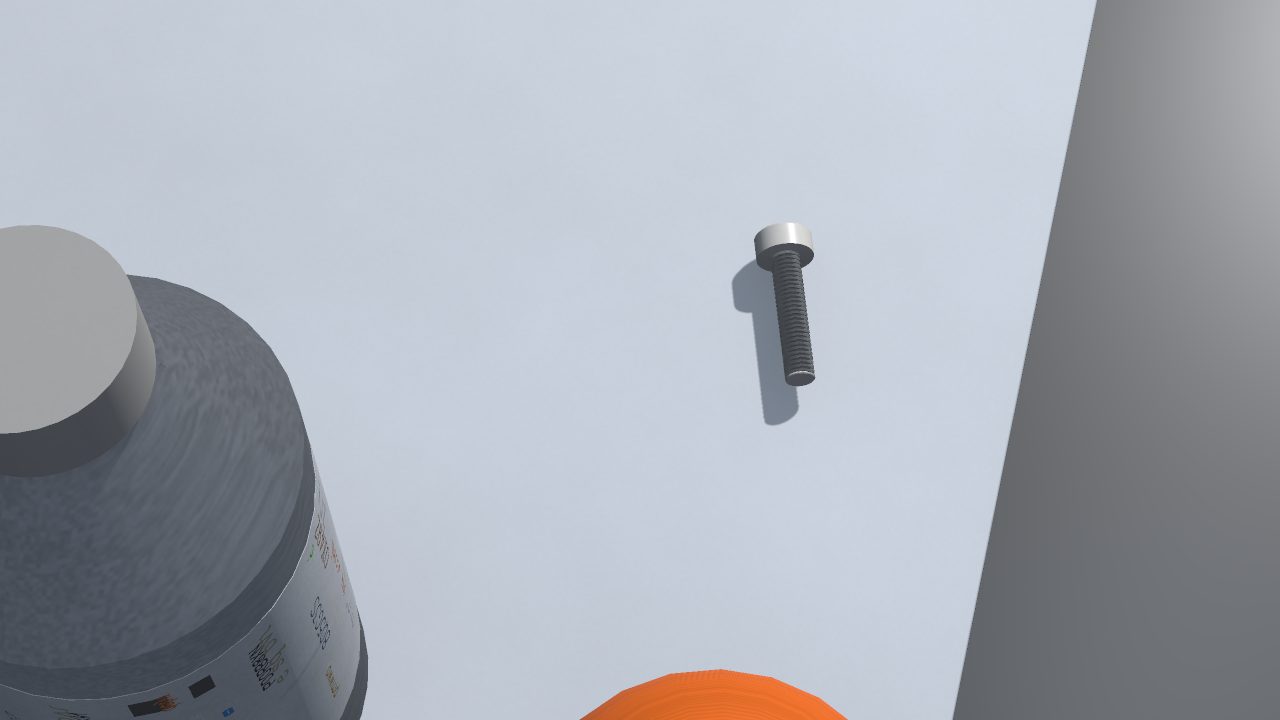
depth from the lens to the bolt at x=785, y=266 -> 42 cm
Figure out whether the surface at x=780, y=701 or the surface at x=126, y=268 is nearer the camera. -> the surface at x=780, y=701
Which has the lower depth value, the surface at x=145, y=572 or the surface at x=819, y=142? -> the surface at x=145, y=572
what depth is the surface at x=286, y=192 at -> 44 cm
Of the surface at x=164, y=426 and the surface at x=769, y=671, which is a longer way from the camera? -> the surface at x=769, y=671
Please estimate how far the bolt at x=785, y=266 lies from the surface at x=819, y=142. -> 4 cm
